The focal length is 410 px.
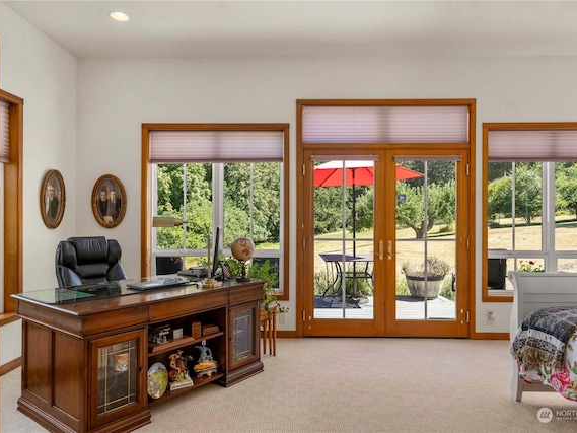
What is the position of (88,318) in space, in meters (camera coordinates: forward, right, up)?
(2.25, -1.09, -0.56)

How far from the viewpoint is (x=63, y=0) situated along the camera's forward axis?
10.9 feet

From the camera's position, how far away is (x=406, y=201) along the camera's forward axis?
14.6ft

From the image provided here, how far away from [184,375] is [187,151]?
2.43m

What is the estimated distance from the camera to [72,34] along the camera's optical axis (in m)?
3.91

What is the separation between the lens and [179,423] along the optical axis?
2.59m

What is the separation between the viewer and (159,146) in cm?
451

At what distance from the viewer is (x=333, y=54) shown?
4.31 metres

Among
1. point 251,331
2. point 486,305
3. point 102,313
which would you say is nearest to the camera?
point 102,313

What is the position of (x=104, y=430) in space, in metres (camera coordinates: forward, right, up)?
(2.35, -1.05, -1.22)

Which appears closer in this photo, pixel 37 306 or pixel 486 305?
pixel 37 306

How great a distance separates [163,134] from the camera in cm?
450

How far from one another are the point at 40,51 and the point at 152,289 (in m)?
2.66

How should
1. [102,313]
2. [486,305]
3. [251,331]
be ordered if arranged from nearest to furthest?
1. [102,313]
2. [251,331]
3. [486,305]

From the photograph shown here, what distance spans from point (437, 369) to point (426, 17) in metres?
3.01

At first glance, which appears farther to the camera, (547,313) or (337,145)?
(337,145)

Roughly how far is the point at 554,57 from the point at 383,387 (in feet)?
12.7

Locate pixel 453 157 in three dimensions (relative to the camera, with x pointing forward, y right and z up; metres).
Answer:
(4.41, 1.77, 0.63)

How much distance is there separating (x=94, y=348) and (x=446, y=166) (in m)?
3.75

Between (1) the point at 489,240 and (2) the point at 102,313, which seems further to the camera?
(1) the point at 489,240

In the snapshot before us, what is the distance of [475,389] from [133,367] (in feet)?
8.02

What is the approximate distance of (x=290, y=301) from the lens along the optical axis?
4.45 metres

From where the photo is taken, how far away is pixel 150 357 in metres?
2.84
